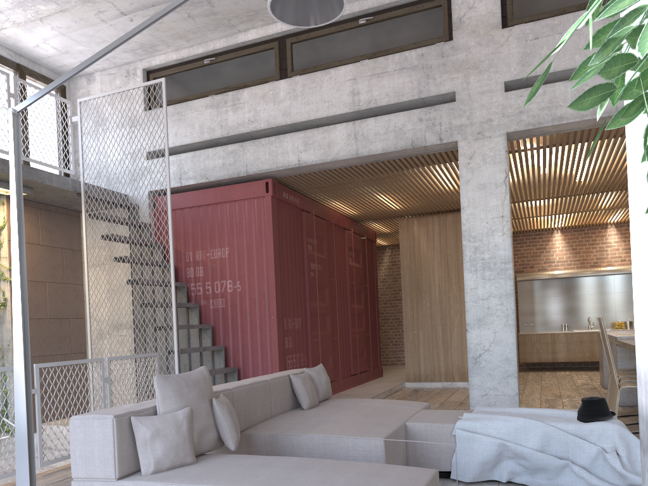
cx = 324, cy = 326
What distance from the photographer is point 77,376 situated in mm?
8034

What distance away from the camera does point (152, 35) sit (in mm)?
7254

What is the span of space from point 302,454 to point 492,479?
4.75 ft

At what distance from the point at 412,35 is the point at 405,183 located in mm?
2119

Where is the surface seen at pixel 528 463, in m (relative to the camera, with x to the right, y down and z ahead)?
(1.46, 0.98, 3.98)

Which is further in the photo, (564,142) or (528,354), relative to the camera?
(528,354)

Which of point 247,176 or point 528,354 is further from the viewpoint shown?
point 528,354

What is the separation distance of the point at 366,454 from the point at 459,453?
818mm

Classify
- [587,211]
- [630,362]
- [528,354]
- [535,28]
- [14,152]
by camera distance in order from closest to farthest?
[14,152] < [535,28] < [630,362] < [587,211] < [528,354]

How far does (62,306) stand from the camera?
7.83m

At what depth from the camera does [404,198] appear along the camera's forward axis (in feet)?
29.8

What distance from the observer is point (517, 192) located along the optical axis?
9.92m

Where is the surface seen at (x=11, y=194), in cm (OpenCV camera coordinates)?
(-201, -85, 358)

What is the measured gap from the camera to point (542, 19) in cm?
600

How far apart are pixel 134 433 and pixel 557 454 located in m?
2.87

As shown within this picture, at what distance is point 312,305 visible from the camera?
837cm

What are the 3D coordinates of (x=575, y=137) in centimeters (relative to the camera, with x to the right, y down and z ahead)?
(294, -221, 649)

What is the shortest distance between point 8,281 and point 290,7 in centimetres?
565

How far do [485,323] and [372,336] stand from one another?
17.2 ft

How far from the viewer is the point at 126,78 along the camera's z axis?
7981 mm

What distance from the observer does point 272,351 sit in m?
7.29

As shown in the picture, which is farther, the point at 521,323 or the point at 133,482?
the point at 521,323

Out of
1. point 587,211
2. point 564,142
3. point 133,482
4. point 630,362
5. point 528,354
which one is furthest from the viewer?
point 528,354
